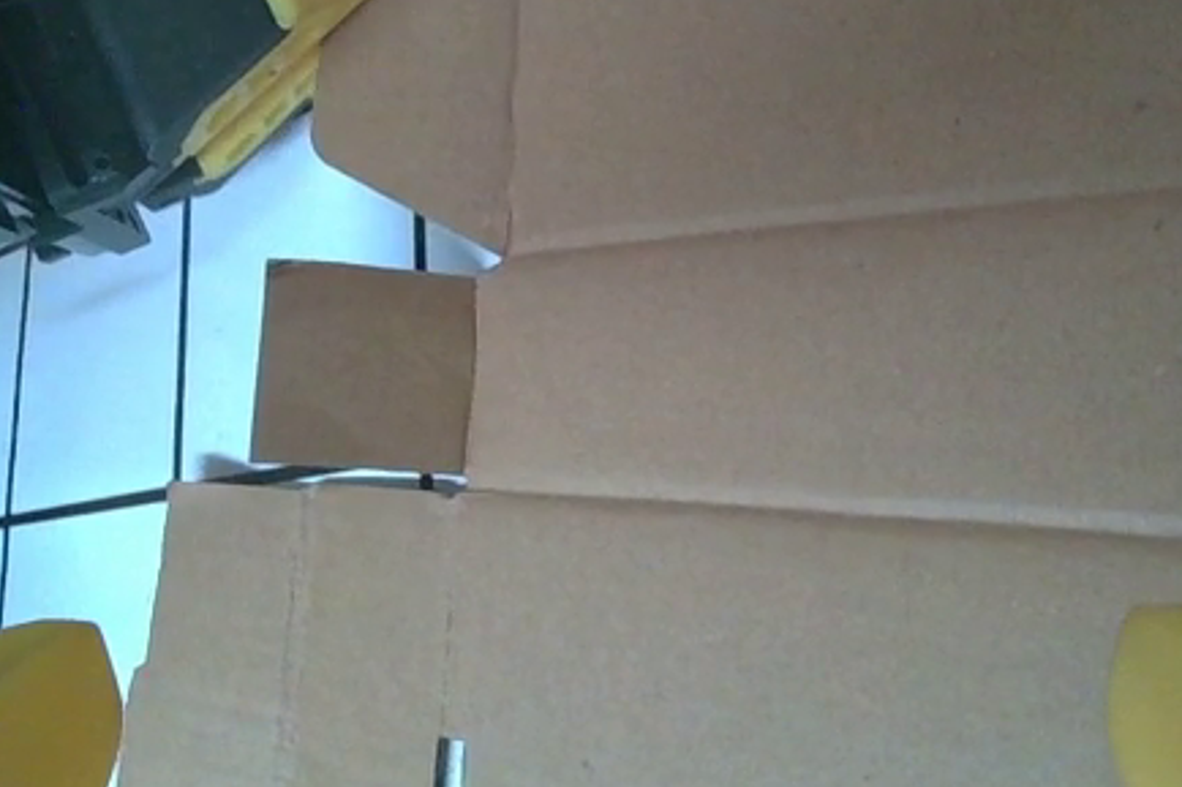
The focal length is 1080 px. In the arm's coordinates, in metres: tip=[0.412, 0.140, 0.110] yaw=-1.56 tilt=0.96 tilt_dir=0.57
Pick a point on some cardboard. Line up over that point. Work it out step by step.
Cardboard: at (916, 20)
Where the gripper would land: (984, 640)
Gap right in the image ≈ 0.003 m
Gap up in the image ≈ 0.105 m
Image right, in the arm's axes = (cos(yaw), sin(yaw)) = (cos(-1.56), sin(-1.56)) = (0.011, -1.000)
Image up, in the arm's axes = (-sin(yaw), cos(yaw)) = (1.000, 0.011)
Move = gap right × image right + gap up × image up = 0.003 × (0.011, -1.000) + 0.105 × (1.000, 0.011) = (0.105, -0.002) m
Goal = tip + move = (0.412, 0.140) + (0.105, -0.002) = (0.517, 0.138) m
Distance to move = √(0.105² + (-0.002)²) = 0.105 m
Lined up before moving (within 0.02 m)? 0.105 ≥ 0.02, so no
